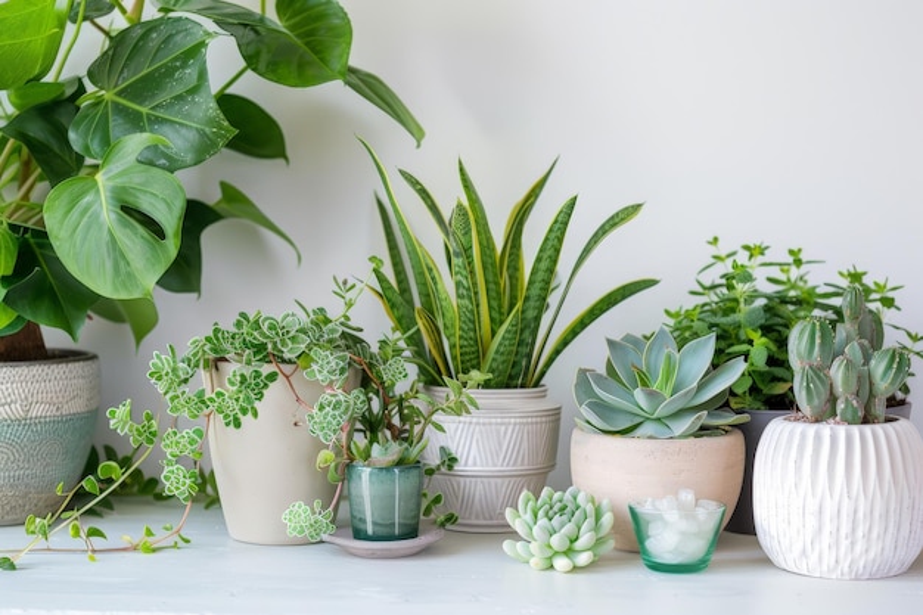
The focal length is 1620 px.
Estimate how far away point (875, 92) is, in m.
1.68
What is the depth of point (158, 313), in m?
1.80
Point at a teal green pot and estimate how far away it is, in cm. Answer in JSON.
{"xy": [385, 502], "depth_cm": 143.1}
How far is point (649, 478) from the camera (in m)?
1.42
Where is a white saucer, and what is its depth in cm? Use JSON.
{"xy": [387, 544], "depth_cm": 142.7}
